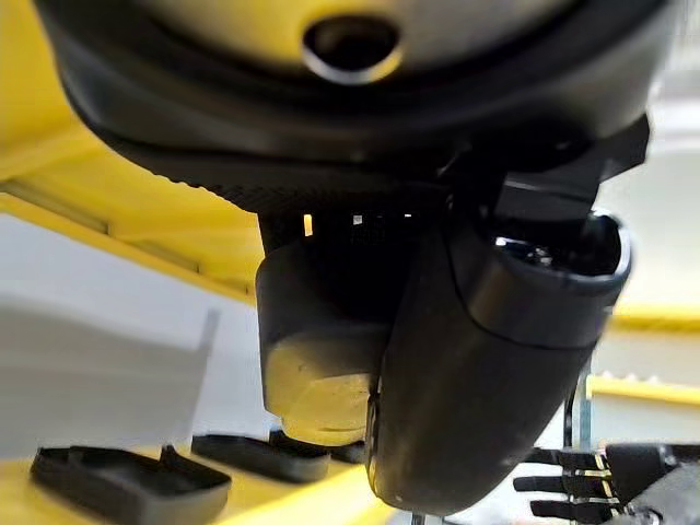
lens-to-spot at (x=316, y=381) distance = 4.2 inches
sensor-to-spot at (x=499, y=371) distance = 2.8 inches
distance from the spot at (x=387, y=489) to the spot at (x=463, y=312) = 2.7 inches
